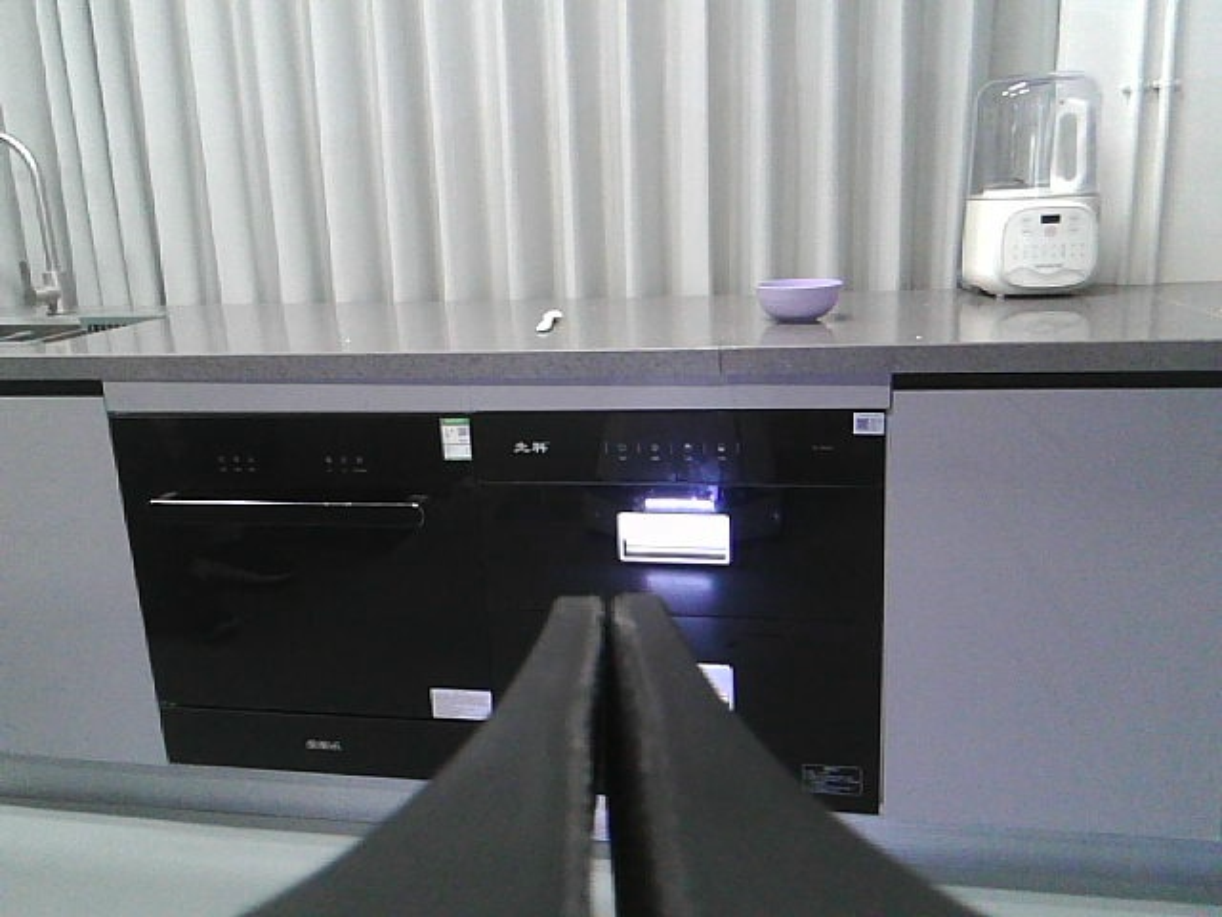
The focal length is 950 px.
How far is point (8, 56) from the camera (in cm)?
198.0
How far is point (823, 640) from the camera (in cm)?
138.1
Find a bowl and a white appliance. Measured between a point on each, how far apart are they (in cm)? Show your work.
Bowl: at (795, 297), depth: about 143.2 cm
White appliance: at (1033, 191), depth: about 160.9 cm
Offset across the image: about 47.6 cm
Depth offset = 160.9 - 143.2 = 17.7 cm
Total distance = sqrt(offset across the image^2 + depth offset^2) = sqrt(47.6^2 + 17.7^2) = 50.8 cm
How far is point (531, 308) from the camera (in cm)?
179.2
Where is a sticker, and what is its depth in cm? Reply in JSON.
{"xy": [451, 702], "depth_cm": 151.5}
